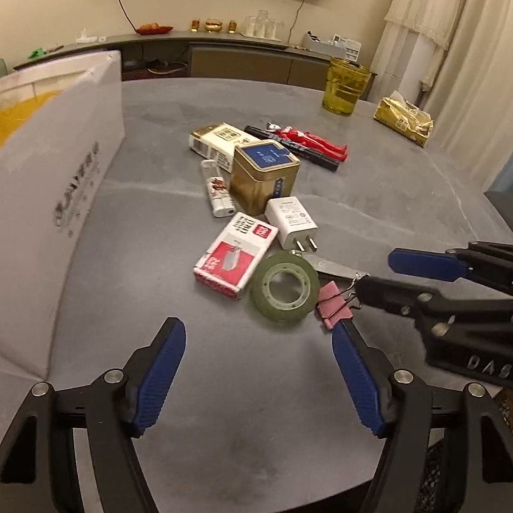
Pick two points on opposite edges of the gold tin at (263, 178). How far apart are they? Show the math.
Real size ~ 6.0 cm
Edges: (231, 173), (294, 183)
Apparent size = sqrt((294 - 231)**2 + (183 - 173)**2) = 64 px
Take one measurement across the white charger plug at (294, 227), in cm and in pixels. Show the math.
Real size ~ 4.7 cm
Edges: (279, 197), (303, 244)
Apparent size = sqrt((303 - 279)**2 + (244 - 197)**2) = 53 px
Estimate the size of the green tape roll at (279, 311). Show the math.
Real size ~ 4.9 cm
Edges: (262, 261), (307, 314)
Apparent size = sqrt((307 - 262)**2 + (314 - 261)**2) = 70 px
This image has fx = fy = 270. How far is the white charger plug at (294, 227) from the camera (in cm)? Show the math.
Distance from the camera = focal length * real size / apparent size = 270 * 4.7 / 53 = 23.9 cm
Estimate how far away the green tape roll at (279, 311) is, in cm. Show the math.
Distance from the camera = focal length * real size / apparent size = 270 * 4.9 / 70 = 18.9 cm
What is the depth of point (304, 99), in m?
0.51
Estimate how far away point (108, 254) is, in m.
0.20
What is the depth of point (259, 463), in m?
0.12
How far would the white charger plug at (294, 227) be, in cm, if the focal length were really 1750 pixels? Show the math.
Distance from the camera = focal length * real size / apparent size = 1750 * 4.7 / 53 = 155.2 cm
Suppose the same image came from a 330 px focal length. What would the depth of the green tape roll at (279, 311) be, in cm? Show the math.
Distance from the camera = focal length * real size / apparent size = 330 * 4.9 / 70 = 23.1 cm
